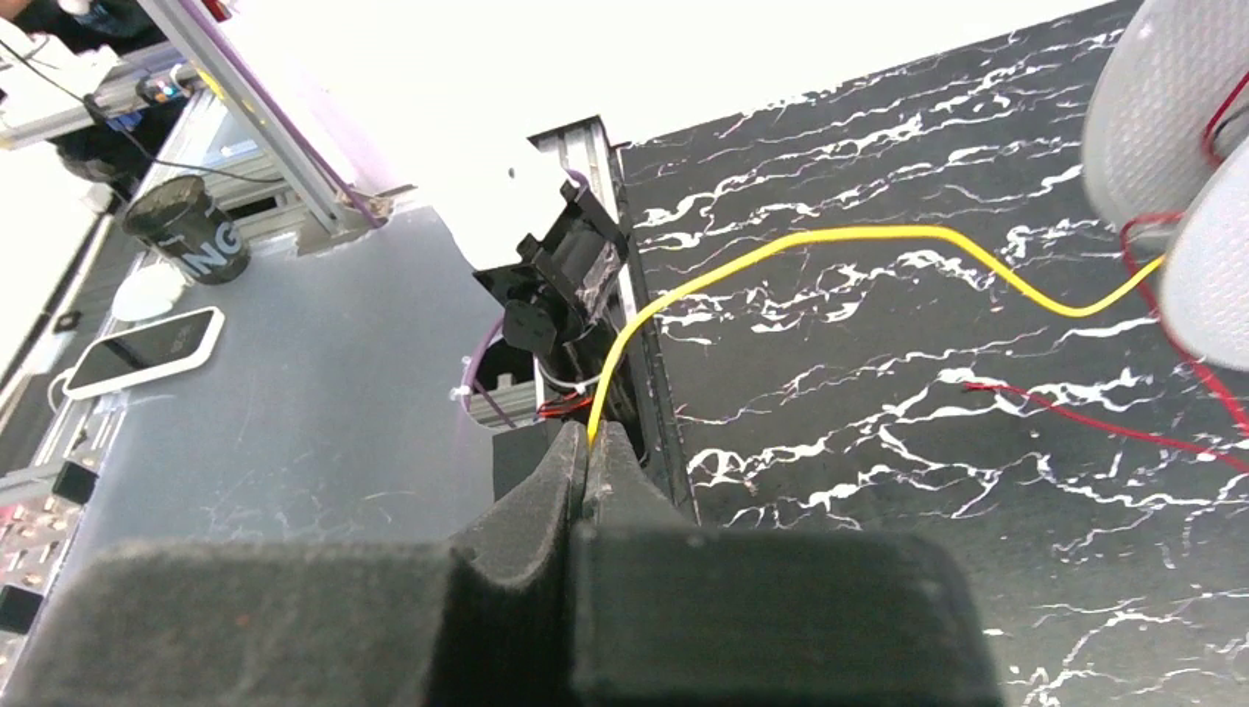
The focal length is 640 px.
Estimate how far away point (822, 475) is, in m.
0.397
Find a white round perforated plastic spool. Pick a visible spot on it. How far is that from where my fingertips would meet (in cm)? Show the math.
Where the fingertips would meet: at (591, 435), depth ≈ 14.9 cm
White round perforated plastic spool: at (1177, 65), depth ≈ 21.1 cm
Ahead = object depth − fingertip depth = 21.1 − 14.9 = 6.2 cm
Right of the fingertips ≈ 19.2 cm
Down from the fingertips ≈ -11.6 cm
Straight-line distance = √(ahead² + right² + down²) = √(6.2² + 19.2² + (-11.6)²) = 23.3 cm
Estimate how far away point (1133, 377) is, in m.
0.385
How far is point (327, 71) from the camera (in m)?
0.299
